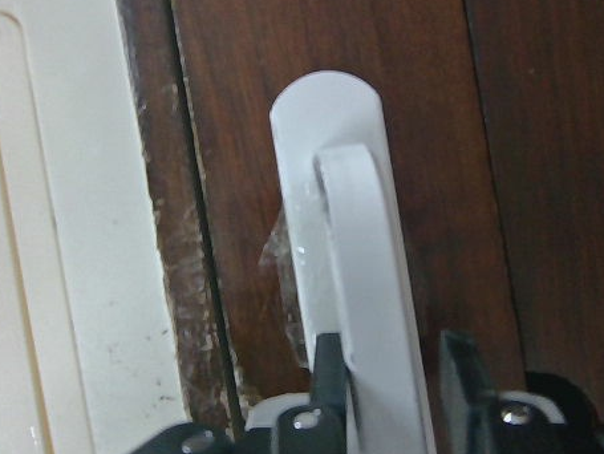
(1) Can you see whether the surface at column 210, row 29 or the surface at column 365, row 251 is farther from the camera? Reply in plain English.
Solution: The surface at column 210, row 29 lies farther out.
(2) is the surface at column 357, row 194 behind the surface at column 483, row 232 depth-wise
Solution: nope
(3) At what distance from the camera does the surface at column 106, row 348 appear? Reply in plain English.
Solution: Estimated at 177 mm.
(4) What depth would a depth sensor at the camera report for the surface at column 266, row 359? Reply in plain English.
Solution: 171 mm or so.
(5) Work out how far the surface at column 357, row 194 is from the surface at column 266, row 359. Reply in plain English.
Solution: Somewhere around 57 mm.
